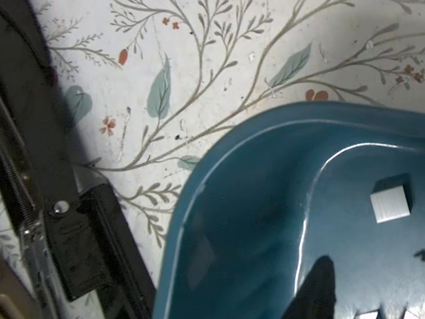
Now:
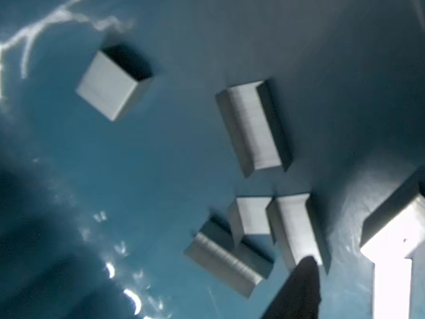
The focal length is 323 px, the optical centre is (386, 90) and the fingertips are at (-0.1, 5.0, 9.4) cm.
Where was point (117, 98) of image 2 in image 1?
[389, 212]
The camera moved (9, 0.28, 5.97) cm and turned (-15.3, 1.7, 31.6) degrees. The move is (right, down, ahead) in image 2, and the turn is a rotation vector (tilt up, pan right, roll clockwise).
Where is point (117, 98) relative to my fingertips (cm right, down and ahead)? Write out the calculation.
Same point in image 1: (389, 212)
Lens distortion: small
With the camera's turn undone = (389, 212) rotated by (15.3, -1.7, -31.6) degrees = (417, 109)
Disparity in x = 417 - 117 = 300 px
Pixels from centre = 417 - 386 = 31 px
Depth = (focal length × move right - pixels from centre × move ahead) / disparity = (323 × 9 - 31 × 5.97) / 300 = (2907 - 185.07) / 300 = 2721.93 / 300 = 9.1 cm
Right of the camera = (x - centre x) × depth / focal length = (117 - 386) × 9.1 / 323 = -7.6 cm
Down from the camera = (y - centre y) × depth / focal length = (98 - 90) × 9.1 / 323 = 0.2 cm
Offset = (right, down, depth) - fingertips = (-7.6, 0.2, 9.1) - (-0.1, 5.0, 9.4) = (-7.5, -4.8, -0.3) cm
Between the fingers? no
